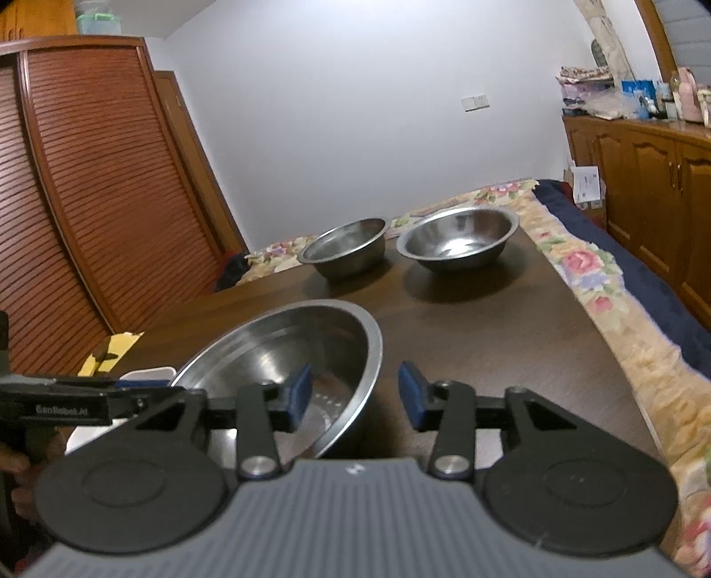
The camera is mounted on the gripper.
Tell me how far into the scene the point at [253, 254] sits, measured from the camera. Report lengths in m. 1.56
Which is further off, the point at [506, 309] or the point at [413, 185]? point at [413, 185]
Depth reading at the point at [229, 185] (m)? 2.35
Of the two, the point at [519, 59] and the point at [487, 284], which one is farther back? point at [519, 59]
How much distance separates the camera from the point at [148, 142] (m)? 1.12
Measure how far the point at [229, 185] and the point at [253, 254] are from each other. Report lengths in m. 1.13
